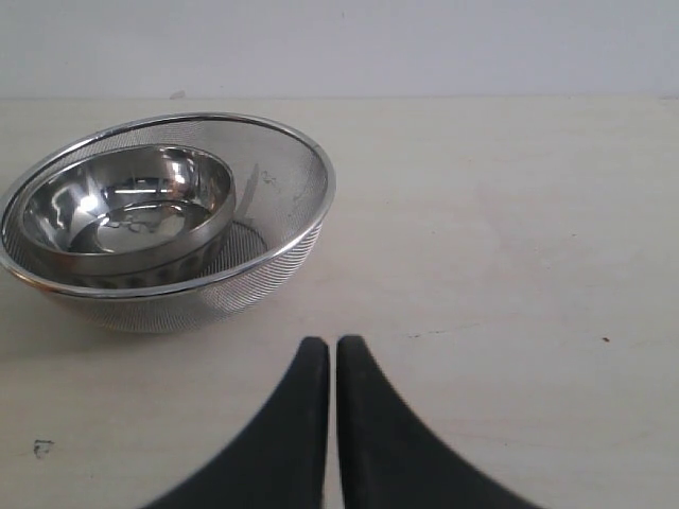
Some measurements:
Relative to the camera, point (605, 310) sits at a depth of 36.1 centimetres.
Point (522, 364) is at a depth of 32.5 centimetres.
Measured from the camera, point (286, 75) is 64.6 centimetres away.
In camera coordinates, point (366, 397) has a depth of 8.8 centimetres.
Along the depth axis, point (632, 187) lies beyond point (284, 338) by 13.9 centimetres.
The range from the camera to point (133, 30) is 61.9 centimetres.
